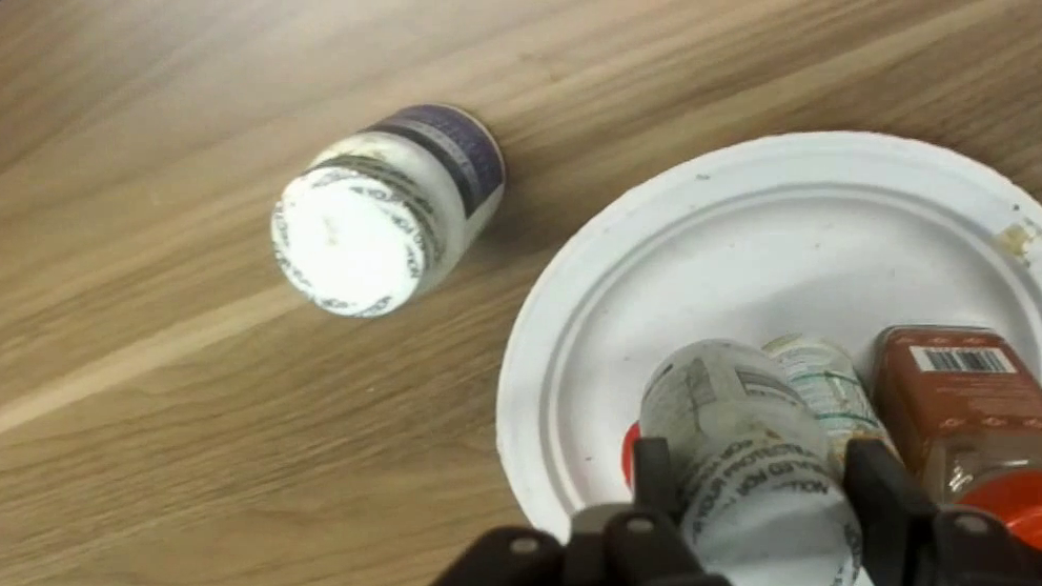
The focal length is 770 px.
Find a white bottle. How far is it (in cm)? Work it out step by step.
Position in the image: (381, 216)
Opposite edges: (352, 135), (432, 287)
Apparent size = sqrt((432 - 352)**2 + (287 - 135)**2) = 172 px
Actual size ~ 4.5 cm
Depth = focal length * actual size / apparent size = 770 * 4.5 / 172 = 20.1 cm
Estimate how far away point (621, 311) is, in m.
0.283
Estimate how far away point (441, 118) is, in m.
0.237
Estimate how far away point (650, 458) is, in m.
0.154
